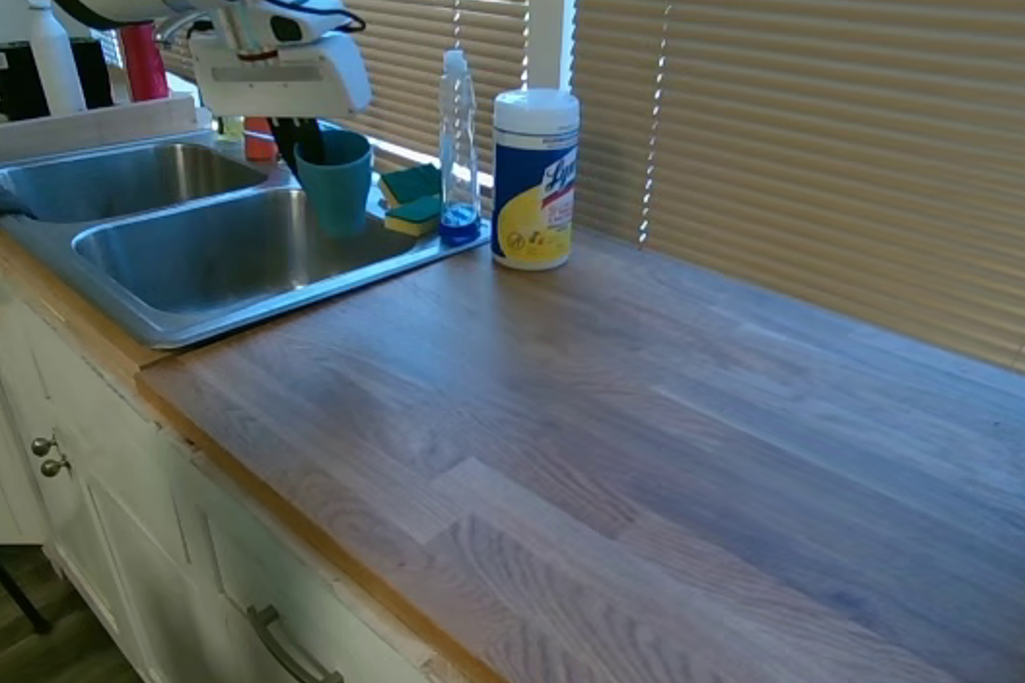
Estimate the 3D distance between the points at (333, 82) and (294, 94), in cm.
5.6
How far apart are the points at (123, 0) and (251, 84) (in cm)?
17.0
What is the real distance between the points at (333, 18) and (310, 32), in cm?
3.6
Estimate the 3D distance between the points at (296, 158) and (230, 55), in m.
0.120
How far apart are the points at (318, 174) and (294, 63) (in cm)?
13.3
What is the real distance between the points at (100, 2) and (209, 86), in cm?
18.5
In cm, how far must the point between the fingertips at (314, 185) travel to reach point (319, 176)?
1.6
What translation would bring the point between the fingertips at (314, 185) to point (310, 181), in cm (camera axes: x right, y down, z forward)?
-0.1, 0.0, -1.7
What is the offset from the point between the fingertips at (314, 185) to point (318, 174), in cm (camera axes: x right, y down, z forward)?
0.8, -0.9, -1.6
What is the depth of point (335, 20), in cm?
74.0
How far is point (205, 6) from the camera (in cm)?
65.7
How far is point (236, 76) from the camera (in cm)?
80.4
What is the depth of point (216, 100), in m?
0.837
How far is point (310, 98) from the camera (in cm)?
78.0
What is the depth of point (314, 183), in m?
0.867
